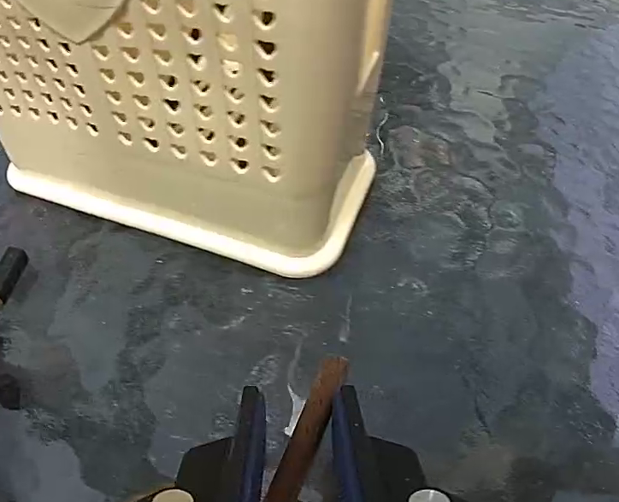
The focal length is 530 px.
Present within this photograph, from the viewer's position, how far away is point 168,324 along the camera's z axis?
149mm

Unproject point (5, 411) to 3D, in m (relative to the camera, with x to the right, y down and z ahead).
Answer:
(-0.088, 0.046, 0.129)

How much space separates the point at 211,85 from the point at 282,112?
18 millimetres

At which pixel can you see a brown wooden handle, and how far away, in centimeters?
(312, 424), 12.4 centimeters

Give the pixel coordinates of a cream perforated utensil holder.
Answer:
(126, 14)

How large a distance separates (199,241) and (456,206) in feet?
0.296

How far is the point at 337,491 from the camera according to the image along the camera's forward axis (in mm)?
121

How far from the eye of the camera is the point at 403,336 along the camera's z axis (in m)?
0.149

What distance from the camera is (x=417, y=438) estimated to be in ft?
0.426

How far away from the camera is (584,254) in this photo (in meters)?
0.171

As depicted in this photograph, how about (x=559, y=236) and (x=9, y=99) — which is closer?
(x=9, y=99)

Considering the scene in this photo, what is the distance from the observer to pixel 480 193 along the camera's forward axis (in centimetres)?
18.7

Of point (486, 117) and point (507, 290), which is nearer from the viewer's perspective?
point (507, 290)

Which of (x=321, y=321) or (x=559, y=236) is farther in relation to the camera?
(x=559, y=236)

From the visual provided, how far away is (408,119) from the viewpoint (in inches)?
8.40

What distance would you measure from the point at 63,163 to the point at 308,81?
3.90 inches

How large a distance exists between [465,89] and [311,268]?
0.132m

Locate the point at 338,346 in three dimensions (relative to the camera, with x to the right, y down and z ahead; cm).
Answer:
(0.8, 2.7, 14.7)

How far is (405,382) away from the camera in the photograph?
140 mm
